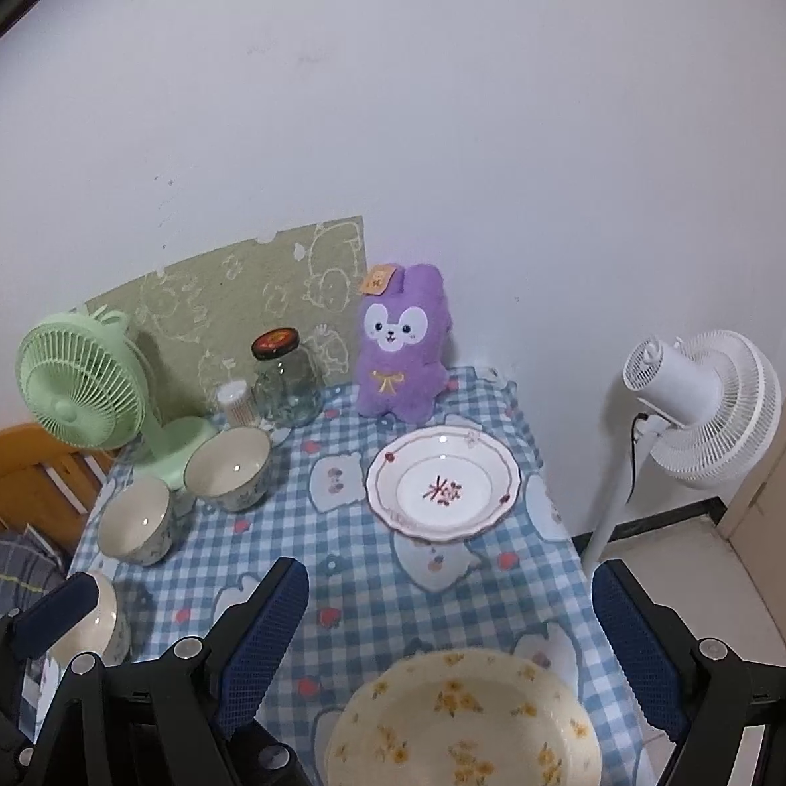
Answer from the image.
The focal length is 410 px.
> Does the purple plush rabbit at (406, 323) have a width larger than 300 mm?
no
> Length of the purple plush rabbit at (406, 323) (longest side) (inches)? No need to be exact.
My estimate is 8 in.
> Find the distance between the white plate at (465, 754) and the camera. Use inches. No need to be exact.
Estimated at 10 in.
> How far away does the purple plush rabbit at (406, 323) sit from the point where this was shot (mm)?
Depth: 522 mm.
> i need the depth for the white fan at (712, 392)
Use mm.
The white fan at (712, 392) sits about 559 mm away.
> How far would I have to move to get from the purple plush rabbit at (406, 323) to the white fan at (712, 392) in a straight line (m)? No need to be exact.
Roughly 0.49 m.
